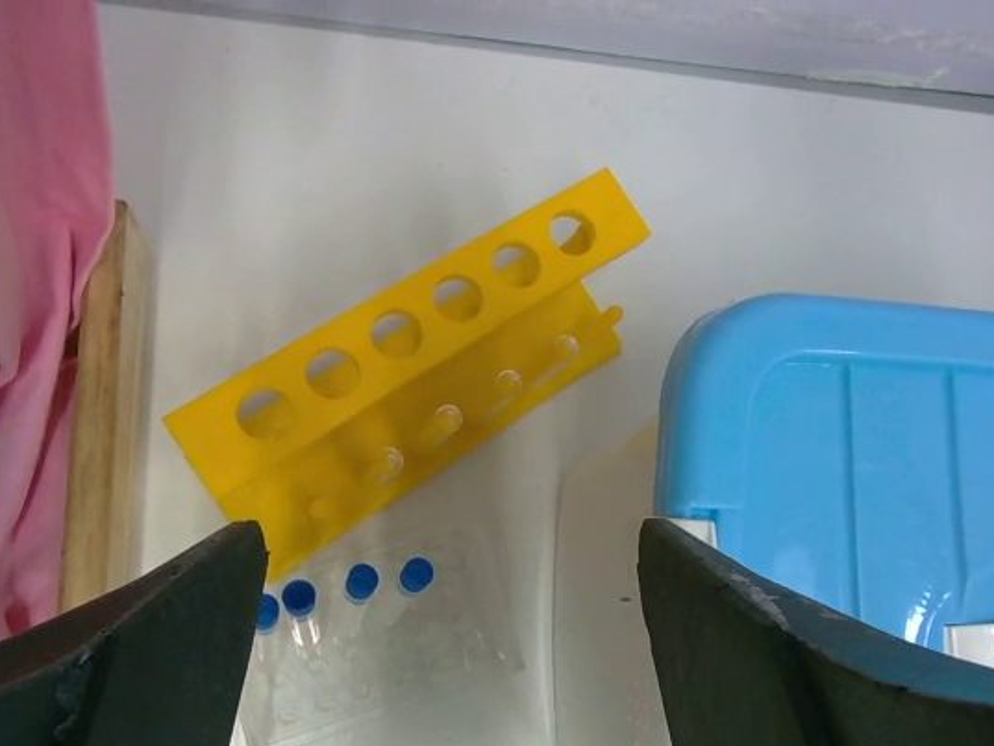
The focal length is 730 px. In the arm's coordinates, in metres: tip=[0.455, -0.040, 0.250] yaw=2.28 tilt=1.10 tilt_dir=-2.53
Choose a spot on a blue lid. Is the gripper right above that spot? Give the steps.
Blue lid: pixel (297, 593)
Where the gripper would land: (380, 568)
Error right in the picture ≈ -0.033 m
Error up in the picture ≈ -0.010 m
Picture right, in the arm's axes = (cos(yaw), sin(yaw)) = (cos(2.28), sin(2.28)) = (-0.651, 0.759)
Picture up, in the arm's axes = (-sin(yaw), cos(yaw)) = (-0.759, -0.651)
Move = error right × picture right + error up × picture up = -0.033 × (-0.651, 0.759) + (-0.010) × (-0.759, -0.651) = (0.029, -0.019) m
Goal = tip + move = (0.455, -0.040) + (0.029, -0.019) = (0.484, -0.059) m
Length of the move = √(0.029² + (-0.019)²) = 0.035 m
Lined up (within 0.02 m)? 0.035 ≥ 0.02, so no
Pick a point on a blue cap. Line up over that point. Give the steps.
Blue cap: pixel (417, 574)
Where the gripper would land: (380, 568)
Error right in the picture ≈ 0.015 m
Error up in the picture ≈ -0.002 m
Picture right, in the arm's axes = (cos(yaw), sin(yaw)) = (cos(2.28), sin(2.28)) = (-0.651, 0.759)
Picture up, in the arm's axes = (-sin(yaw), cos(yaw)) = (-0.759, -0.651)
Move = error right × picture right + error up × picture up = 0.015 × (-0.651, 0.759) + (-0.002) × (-0.759, -0.651) = (-0.008, 0.013) m
Goal = tip + move = (0.455, -0.040) + (-0.008, 0.013) = (0.447, -0.027) m
Length of the move = √((-0.008)² + 0.013²) = 0.015 m
Lined up before the move (within 0.02 m)? 0.015 < 0.02, so yes
